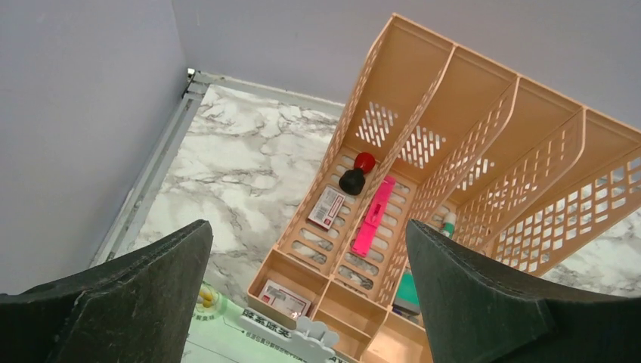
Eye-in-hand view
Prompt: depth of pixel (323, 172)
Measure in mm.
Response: 528 millimeters

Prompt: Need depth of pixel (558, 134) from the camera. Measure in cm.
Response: 38.5 centimeters

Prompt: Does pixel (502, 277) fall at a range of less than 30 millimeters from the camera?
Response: No

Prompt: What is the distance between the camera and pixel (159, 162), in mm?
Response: 552 millimeters

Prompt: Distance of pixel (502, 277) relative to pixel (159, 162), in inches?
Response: 22.6 inches

